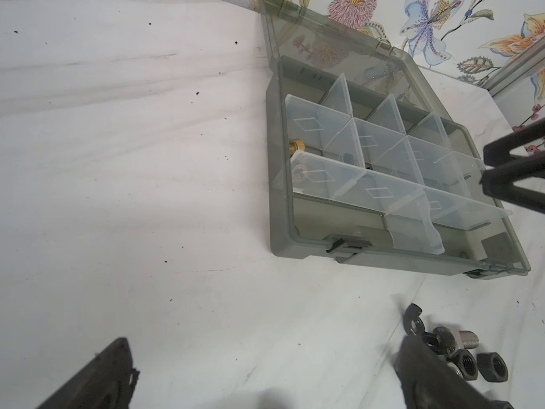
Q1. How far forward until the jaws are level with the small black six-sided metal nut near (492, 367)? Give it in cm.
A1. 9.9

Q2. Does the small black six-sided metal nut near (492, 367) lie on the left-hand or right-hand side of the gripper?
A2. right

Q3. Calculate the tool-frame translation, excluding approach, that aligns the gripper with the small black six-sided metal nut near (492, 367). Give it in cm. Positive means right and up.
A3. 21.4, -16.1

